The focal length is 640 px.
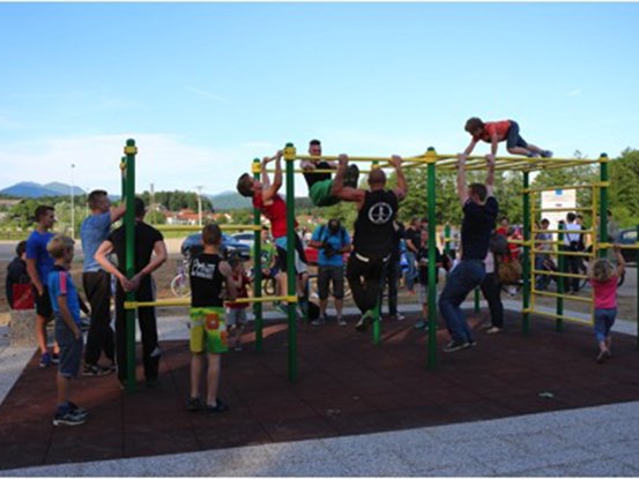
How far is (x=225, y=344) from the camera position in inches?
202

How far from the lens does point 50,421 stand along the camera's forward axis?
4.80 m

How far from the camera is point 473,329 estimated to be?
9.02 metres

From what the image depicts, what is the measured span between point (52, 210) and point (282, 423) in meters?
3.58

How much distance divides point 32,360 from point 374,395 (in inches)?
151

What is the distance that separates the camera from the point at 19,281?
8.09 meters

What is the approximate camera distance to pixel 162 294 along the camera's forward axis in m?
15.3

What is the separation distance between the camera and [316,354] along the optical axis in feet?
24.2

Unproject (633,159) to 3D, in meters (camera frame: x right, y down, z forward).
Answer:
(26.85, -6.81, 55.23)

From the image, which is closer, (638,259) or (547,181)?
(638,259)

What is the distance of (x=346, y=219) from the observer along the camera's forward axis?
1795 inches

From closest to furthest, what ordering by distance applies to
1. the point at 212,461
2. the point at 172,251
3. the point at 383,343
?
1. the point at 212,461
2. the point at 383,343
3. the point at 172,251

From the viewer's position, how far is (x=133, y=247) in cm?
568

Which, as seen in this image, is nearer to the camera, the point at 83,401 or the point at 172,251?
the point at 83,401

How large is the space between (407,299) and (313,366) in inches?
275

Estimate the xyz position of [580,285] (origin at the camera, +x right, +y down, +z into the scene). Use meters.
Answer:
(6.08, 1.08, 15.03)

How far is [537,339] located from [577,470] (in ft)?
15.1

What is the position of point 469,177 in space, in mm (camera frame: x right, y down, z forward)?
(10436, -4336, 44782)

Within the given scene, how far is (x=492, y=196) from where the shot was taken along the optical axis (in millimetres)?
6901

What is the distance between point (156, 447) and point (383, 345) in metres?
4.09

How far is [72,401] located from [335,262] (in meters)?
4.86

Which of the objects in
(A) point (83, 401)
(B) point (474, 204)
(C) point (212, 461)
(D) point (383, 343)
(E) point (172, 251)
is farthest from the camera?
(E) point (172, 251)
